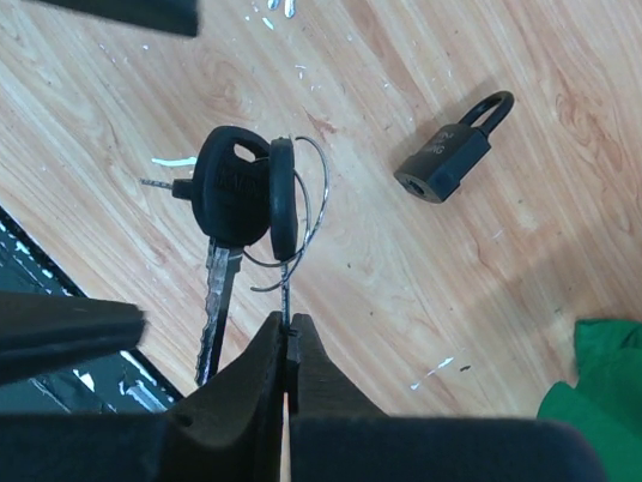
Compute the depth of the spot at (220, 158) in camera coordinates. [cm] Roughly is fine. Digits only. 12
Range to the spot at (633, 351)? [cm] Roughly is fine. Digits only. 35
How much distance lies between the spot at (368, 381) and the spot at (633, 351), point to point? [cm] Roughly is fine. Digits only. 19
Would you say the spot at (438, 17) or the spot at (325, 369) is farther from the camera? spot at (438, 17)
